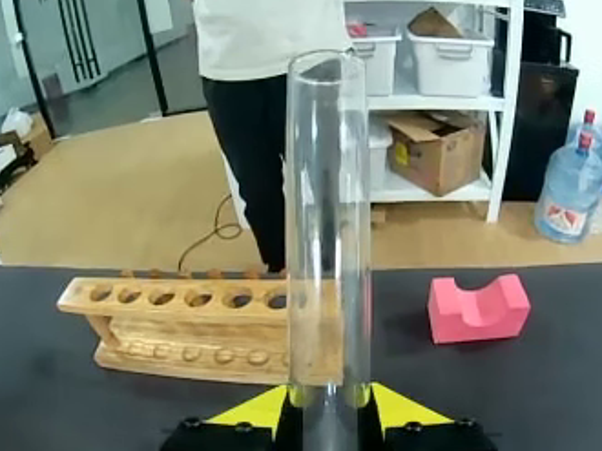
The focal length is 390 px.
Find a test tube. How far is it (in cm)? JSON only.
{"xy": [327, 188], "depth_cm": 9.7}
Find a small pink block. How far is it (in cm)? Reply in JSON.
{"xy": [489, 314], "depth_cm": 30.8}
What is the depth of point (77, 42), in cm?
264.8
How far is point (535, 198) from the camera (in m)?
1.739
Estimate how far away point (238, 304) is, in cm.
25.9
